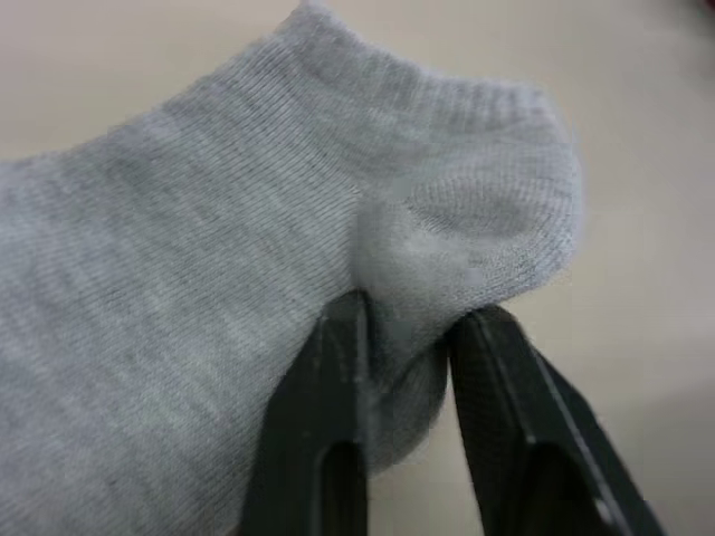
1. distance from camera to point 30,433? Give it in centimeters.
7.4
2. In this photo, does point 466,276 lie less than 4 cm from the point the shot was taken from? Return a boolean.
False
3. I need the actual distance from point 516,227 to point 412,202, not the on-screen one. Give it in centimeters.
2.3
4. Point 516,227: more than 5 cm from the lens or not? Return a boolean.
True
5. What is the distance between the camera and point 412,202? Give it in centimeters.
9.7
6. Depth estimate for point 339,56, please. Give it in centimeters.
10.5
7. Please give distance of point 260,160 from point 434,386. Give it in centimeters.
6.2
